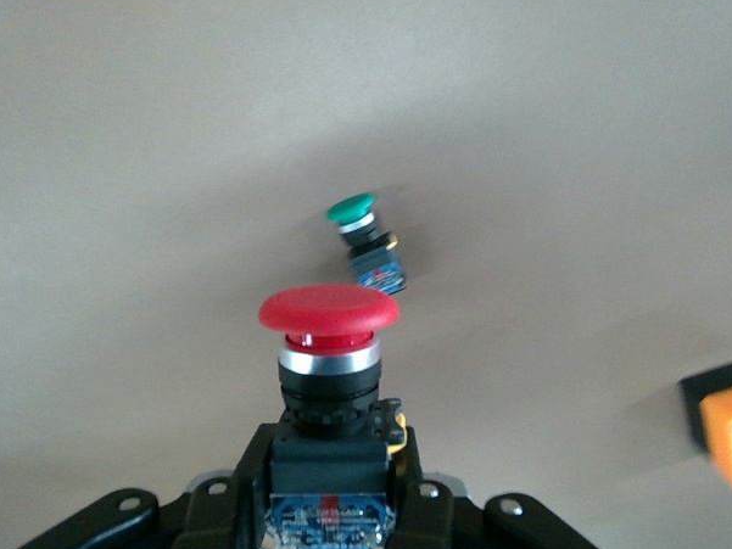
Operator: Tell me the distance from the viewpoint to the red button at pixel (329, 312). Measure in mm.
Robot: 129 mm
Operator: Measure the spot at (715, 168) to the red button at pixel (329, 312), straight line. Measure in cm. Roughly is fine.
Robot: 38 cm
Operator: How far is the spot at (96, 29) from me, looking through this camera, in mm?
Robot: 335 mm
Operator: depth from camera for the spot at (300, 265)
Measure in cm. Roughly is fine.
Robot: 39 cm
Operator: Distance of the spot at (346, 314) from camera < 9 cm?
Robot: no
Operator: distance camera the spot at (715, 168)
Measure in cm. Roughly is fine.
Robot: 37 cm
